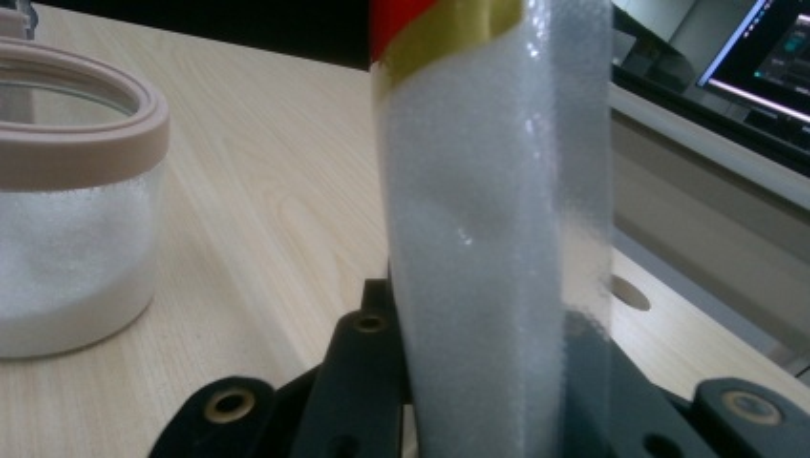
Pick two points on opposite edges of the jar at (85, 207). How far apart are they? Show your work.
True size ≈ 11.1 cm
Opposite edges: (85, 58), (85, 346)
Apparent size = 346 − 58 = 288 px
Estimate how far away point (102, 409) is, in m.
0.149
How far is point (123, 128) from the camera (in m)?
0.130
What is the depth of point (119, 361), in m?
0.165
